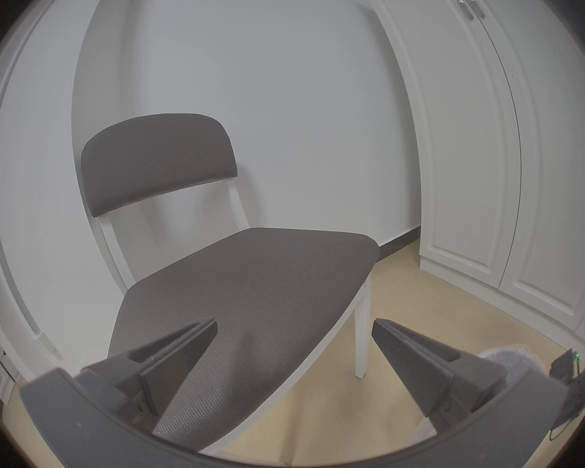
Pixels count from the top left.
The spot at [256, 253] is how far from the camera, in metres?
0.295 m

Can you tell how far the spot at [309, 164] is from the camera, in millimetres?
655 mm

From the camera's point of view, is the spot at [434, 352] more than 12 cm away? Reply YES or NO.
NO

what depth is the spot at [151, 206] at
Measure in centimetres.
48.9 cm

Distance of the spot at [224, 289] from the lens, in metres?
0.202 m

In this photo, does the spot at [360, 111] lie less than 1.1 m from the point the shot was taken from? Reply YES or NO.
YES

